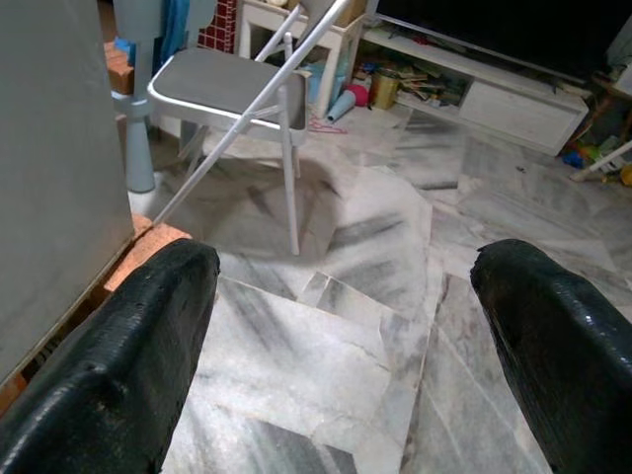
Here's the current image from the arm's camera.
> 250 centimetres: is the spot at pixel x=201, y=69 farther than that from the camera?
nope
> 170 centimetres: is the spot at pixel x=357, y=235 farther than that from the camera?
nope
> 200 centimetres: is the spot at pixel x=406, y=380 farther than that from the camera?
nope
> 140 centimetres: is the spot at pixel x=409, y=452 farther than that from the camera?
nope
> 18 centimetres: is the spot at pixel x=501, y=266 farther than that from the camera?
nope
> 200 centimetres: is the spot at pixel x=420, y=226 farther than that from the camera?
nope
